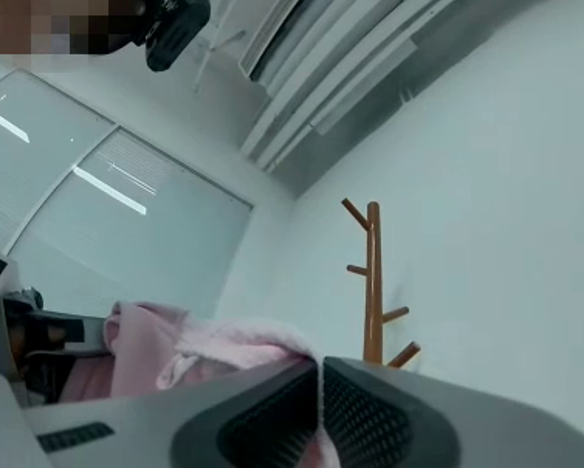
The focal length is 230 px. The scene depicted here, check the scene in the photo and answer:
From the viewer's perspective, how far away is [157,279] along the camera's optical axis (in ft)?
3.453

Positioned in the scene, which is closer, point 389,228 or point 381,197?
point 389,228

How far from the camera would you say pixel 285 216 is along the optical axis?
60.99 inches

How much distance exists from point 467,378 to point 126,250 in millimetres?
1334

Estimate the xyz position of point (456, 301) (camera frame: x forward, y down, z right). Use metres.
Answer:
(0.438, 0.152, 0.367)

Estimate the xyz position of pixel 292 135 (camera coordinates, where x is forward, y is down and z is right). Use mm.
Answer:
(1362, -592, -8)

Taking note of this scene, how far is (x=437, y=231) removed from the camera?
0.568m

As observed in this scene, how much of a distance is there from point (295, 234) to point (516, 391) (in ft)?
4.026

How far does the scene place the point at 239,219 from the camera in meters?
1.382

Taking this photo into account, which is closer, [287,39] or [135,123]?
[287,39]

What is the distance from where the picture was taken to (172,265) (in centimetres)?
111.2

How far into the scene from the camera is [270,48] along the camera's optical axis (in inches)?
43.32

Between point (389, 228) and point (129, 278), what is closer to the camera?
point (389, 228)

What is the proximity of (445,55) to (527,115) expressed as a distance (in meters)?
0.761

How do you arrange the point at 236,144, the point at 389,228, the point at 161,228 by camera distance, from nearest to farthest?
1. the point at 389,228
2. the point at 161,228
3. the point at 236,144

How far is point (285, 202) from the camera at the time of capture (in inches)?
62.54

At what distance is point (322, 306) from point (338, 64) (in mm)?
1120

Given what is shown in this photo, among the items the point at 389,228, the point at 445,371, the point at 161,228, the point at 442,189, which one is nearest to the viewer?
the point at 445,371

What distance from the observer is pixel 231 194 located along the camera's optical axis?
1397 millimetres

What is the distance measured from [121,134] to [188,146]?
39.0cm

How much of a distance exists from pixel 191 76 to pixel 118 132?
0.699m

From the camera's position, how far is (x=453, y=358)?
383 mm

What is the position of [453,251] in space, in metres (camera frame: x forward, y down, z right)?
(0.500, 0.043, 0.399)
